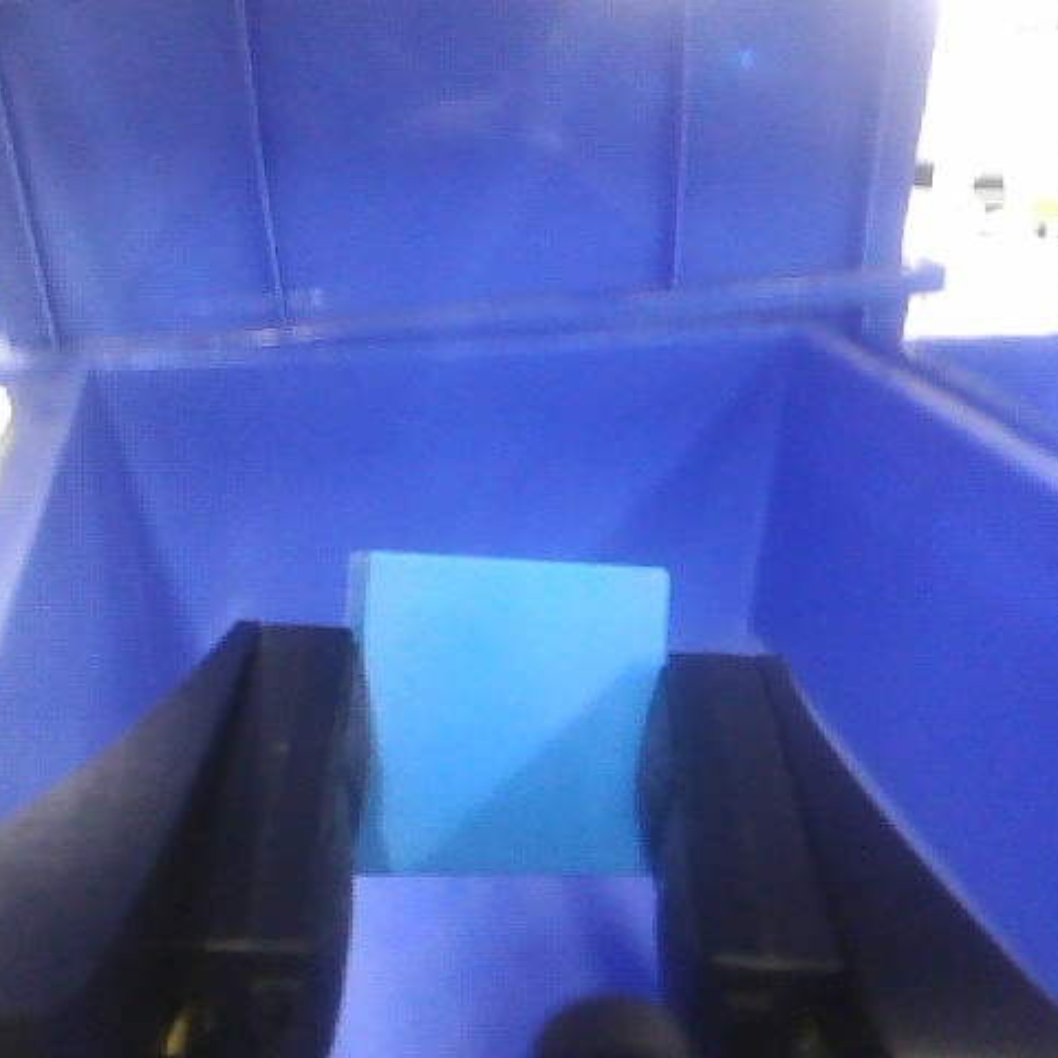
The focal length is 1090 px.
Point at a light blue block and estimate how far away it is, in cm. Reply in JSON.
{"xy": [512, 671], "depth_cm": 11.8}
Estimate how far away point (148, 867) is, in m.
0.072
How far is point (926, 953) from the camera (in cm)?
7.1
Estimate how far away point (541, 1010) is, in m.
0.365
